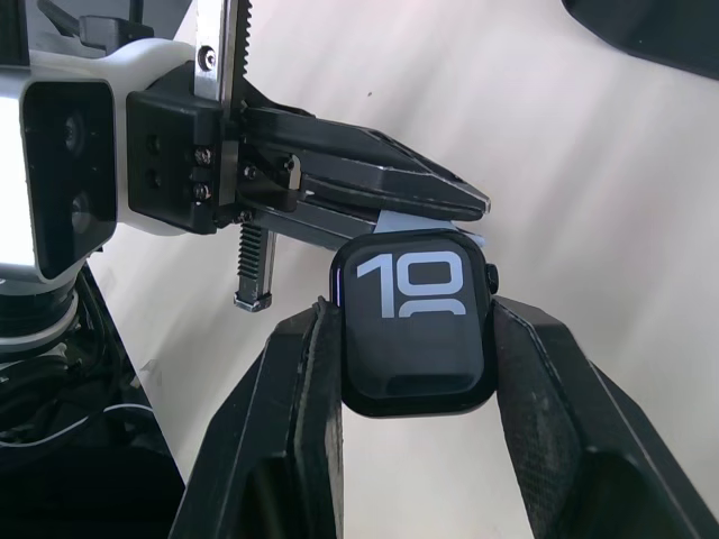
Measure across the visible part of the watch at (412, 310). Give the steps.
Actual size ≈ 4.2 cm
Edges: (411, 229), (414, 415)
Size in the image = √((414 − 411)² + (415 − 229)²) = 186 px
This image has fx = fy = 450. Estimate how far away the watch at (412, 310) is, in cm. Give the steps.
Distance from the camera = focal length × actual size / size in the image = 450 × 4.2 / 186 = 10.2 cm
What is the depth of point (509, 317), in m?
0.086
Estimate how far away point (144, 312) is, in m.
0.396
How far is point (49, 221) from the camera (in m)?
0.103
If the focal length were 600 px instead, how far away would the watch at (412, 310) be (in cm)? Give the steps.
Distance from the camera = focal length × actual size / size in the image = 600 × 4.2 / 186 = 13.5 cm
